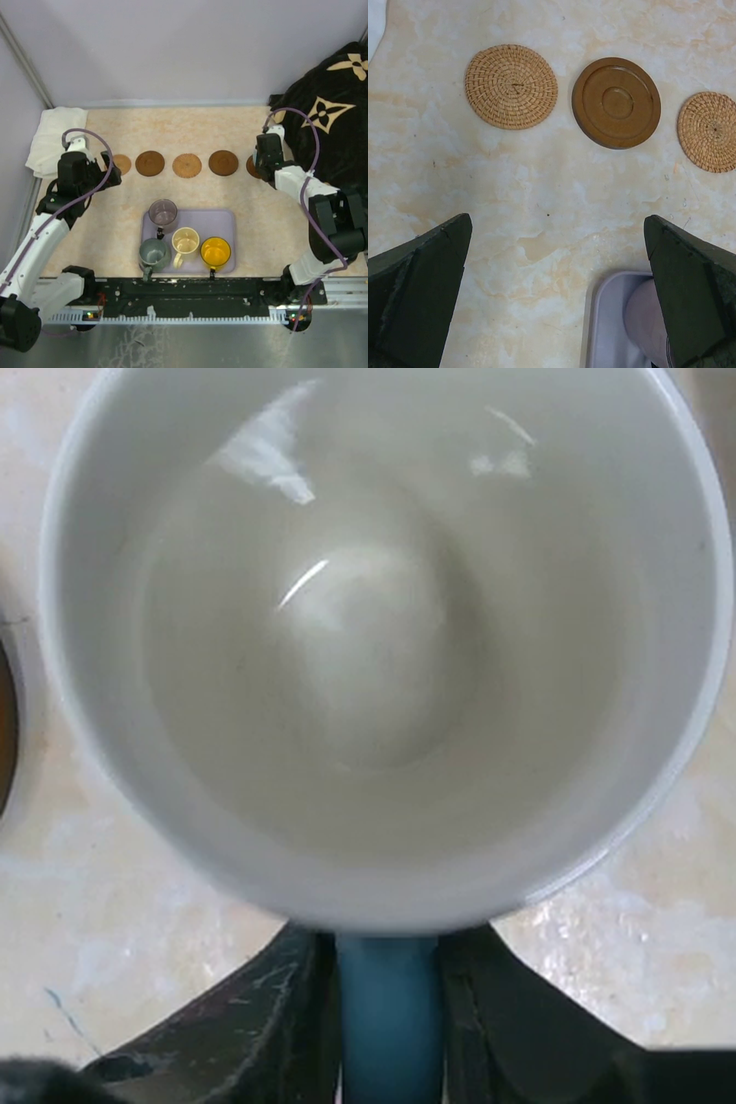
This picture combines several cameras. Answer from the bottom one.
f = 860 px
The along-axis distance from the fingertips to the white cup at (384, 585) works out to 5 centimeters.
